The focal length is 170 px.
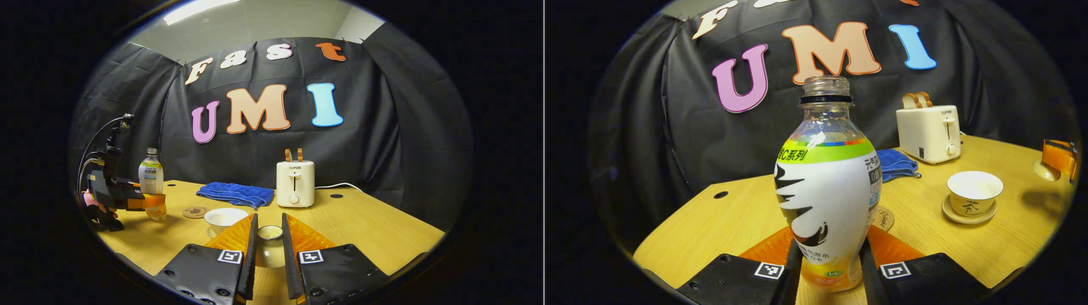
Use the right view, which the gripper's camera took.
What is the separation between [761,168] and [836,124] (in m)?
0.648

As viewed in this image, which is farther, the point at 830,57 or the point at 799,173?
the point at 830,57

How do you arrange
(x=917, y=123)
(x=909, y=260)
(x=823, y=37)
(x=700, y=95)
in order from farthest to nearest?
(x=700, y=95) → (x=823, y=37) → (x=917, y=123) → (x=909, y=260)

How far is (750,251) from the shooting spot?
0.083 m

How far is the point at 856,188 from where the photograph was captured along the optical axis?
2.74 inches

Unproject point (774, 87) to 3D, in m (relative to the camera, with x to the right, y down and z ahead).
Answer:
(-0.169, -0.288, 0.595)

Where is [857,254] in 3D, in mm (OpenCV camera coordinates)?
(26, 78, 90)

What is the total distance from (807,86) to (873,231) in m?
0.119

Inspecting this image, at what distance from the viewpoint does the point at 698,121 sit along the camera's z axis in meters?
0.618

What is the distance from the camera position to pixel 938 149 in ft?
1.083

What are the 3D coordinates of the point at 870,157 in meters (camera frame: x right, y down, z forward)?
(0.026, 0.003, 0.077)

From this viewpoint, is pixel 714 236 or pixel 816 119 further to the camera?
pixel 714 236

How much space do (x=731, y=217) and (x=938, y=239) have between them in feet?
1.258

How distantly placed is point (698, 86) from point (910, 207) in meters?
0.927

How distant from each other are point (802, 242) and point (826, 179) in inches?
2.00

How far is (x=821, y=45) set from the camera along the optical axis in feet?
1.730

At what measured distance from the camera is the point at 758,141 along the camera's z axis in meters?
0.649

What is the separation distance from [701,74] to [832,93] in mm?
859

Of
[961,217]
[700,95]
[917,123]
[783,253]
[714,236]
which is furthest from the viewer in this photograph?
[700,95]

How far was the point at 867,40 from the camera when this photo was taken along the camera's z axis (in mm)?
514

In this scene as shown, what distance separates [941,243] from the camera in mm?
117

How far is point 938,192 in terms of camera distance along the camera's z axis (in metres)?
0.225

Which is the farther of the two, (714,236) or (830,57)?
(830,57)
